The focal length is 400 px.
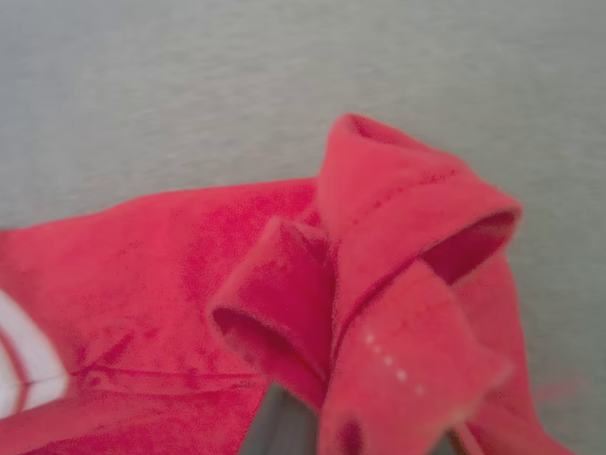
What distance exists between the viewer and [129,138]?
0.745 ft

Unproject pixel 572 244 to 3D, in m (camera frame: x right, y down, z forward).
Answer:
(0.107, 0.007, 0.149)

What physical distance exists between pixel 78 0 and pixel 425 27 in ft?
0.820

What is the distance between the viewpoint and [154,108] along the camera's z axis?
0.229 metres

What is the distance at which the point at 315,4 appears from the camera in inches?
8.72

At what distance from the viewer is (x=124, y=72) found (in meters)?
0.246

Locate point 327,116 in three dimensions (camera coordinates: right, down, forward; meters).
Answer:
(0.012, -0.055, 0.196)

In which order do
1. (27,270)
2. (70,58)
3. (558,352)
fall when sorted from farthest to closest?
(70,58), (27,270), (558,352)

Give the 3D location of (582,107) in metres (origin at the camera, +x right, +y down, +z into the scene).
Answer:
(0.122, -0.053, 0.161)

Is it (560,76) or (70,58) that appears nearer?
(560,76)

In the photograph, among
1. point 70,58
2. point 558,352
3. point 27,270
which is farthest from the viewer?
point 70,58

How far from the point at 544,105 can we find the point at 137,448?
0.219 meters

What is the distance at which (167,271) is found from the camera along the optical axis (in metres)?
0.171

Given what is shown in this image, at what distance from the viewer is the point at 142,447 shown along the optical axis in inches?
6.23

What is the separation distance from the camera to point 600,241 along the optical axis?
146 millimetres

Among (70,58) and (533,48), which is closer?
(533,48)

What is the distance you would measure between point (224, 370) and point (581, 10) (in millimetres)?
228

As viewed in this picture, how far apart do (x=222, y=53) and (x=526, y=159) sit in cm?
17.1

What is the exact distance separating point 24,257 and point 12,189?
7.2 centimetres

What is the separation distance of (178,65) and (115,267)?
0.409ft

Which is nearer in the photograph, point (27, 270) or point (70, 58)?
point (27, 270)

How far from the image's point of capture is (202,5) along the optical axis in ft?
0.813

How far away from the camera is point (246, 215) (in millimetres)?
171
